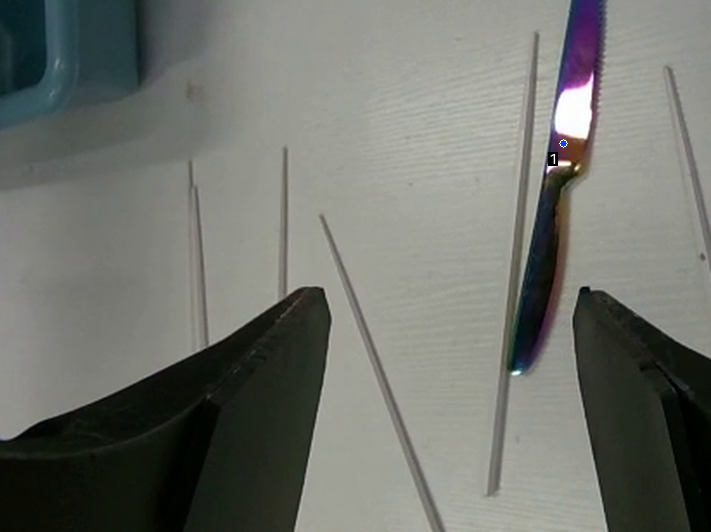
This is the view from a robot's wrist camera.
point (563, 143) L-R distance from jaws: 5.4 centimetres right.
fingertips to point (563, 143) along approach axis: 15.5 centimetres.
